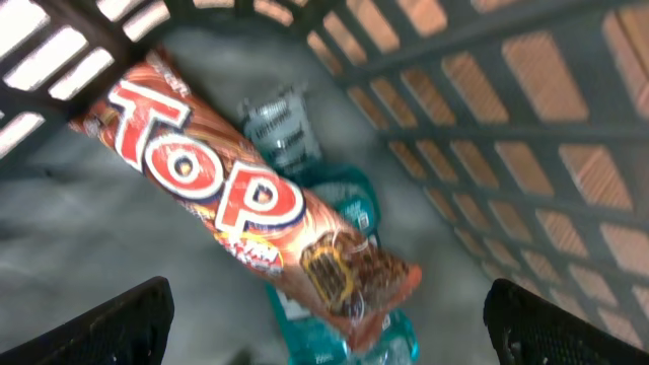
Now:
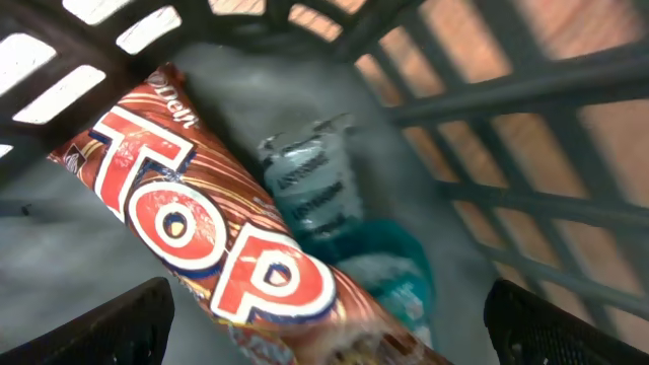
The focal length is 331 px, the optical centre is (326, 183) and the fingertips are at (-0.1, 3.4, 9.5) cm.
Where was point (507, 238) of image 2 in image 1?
[427, 165]
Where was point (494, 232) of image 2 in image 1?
[419, 163]
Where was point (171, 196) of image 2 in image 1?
[178, 145]
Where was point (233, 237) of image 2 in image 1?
[228, 171]
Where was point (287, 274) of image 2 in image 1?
[269, 194]
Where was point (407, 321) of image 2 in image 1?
[358, 229]
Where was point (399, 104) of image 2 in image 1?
[341, 72]
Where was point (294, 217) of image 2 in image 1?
[270, 158]
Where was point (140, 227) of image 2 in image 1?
[155, 171]
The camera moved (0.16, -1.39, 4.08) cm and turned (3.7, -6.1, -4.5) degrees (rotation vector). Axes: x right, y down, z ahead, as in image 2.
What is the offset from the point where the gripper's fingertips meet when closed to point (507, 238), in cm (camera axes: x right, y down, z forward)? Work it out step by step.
Same point in image 1: (427, 165)
Lens distortion: small
With the camera's turn undone = (427, 165) rotated by (-3.7, 6.1, 4.5) degrees = (467, 196)
Shift in y = 196 - 238 = -42 px
Pixels from centre = 196 - 183 = 13 px
Depth = (focal length · move down - pixels from centre · move ahead) / shift = (331 · (-1.39) - 13 · 4.08) / (-42) = (-460.09 - 53.04) / (-42) = -513.13 / (-42) = 12.2 cm
Right of the camera = (x - centre x) · depth / focal length = (507 - 326) · 12.2 / 331 = 6.7 cm
Down from the camera = (y - centre y) · depth / focal length = (238 - 183) · 12.2 / 331 = 2.0 cm
Offset = (right, down, depth) - fingertips = (6.7, 2.0, 12.2) - (-0.1, 3.4, 9.5) = (6.8, -1.4, 2.7) cm
Between the fingers? no
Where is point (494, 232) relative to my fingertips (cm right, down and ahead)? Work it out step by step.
Same point in image 1: (419, 163)
Lens distortion: small
With the camera's turn undone = (419, 163) rotated by (-3.7, 6.1, 4.5) degrees = (459, 193)
Shift in y = 193 - 232 = -39 px
Pixels from centre = 193 - 183 = 10 px
Depth = (focal length · move down - pixels from centre · move ahead) / shift = (331 · (-1.39) - 10 · 4.08) / (-39) = (-460.09 - 40.8) / (-39) = -500.89 / (-39) = 12.8 cm
Right of the camera = (x - centre x) · depth / focal length = (494 - 326) · 12.8 / 331 = 6.5 cm
Down from the camera = (y - centre y) · depth / focal length = (232 - 183) · 12.8 / 331 = 1.9 cm
Offset = (right, down, depth) - fingertips = (6.5, 1.9, 12.8) - (-0.1, 3.4, 9.5) = (6.6, -1.5, 3.3) cm
Between the fingers? no
